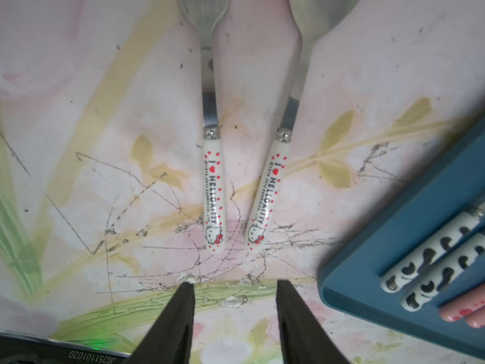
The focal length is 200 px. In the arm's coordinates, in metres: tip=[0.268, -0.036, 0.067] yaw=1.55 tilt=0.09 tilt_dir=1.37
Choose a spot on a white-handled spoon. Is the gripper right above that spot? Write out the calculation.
White-handled spoon: at (214, 189)
Going straight down, the gripper lands at: (229, 216)
Offset right in the image ≈ -0.009 m
Offset up in the image ≈ 0.028 m
Image right, in the arm's axes = (cos(yaw), sin(yaw)) = (cos(1.55), sin(1.55)) = (0.021, 1.000)
Image up, in the arm's axes = (-sin(yaw), cos(yaw)) = (-1.000, 0.021)
Move = offset right × image right + offset up × image up = -0.009 × (0.021, 1.000) + 0.028 × (-1.000, 0.021) = (-0.028, -0.008) m
New position = tip + move = (0.268, -0.036) + (-0.028, -0.008) = (0.240, -0.044) m
Distance to move = √((-0.028)² + (-0.008)²) = 0.029 m
Lined up (within 0.02 m)? 0.029 ≥ 0.02, so no
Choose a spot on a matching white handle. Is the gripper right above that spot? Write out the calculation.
Matching white handle: at (265, 195)
Going straight down, the gripper lands at: (229, 216)
Offset right in the image ≈ 0.022 m
Offset up in the image ≈ 0.022 m
Image right, in the arm's axes = (cos(yaw), sin(yaw)) = (cos(1.55), sin(1.55)) = (0.021, 1.000)
Image up, in the arm's axes = (-sin(yaw), cos(yaw)) = (-1.000, 0.021)
Move = offset right × image right + offset up × image up = 0.022 × (0.021, 1.000) + 0.022 × (-1.000, 0.021) = (-0.022, 0.022) m
New position = tip + move = (0.268, -0.036) + (-0.022, 0.022) = (0.246, -0.014) m
Distance to move = √((-0.022)² + 0.022²) = 0.031 m
Lined up (within 0.02 m)? 0.031 ≥ 0.02, so no
